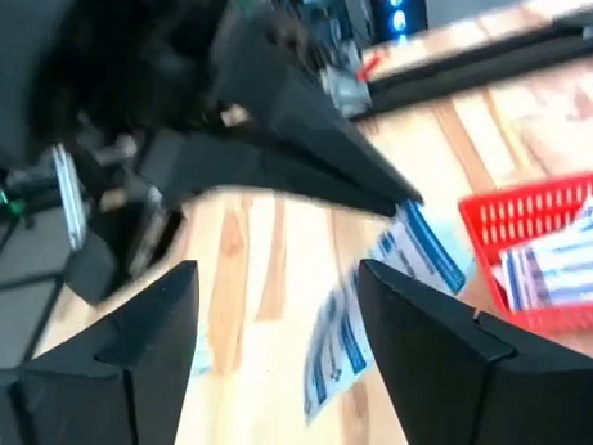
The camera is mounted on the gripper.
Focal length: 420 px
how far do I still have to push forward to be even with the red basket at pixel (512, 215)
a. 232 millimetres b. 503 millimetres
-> a
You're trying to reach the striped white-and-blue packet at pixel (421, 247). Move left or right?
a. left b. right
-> b
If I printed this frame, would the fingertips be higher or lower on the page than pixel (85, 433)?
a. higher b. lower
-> a
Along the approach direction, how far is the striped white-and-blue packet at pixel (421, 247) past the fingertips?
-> 9 millimetres.
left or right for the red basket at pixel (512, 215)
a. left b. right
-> b
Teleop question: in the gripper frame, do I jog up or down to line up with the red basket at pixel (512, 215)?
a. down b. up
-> a
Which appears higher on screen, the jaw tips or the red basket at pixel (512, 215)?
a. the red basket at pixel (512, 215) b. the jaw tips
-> a
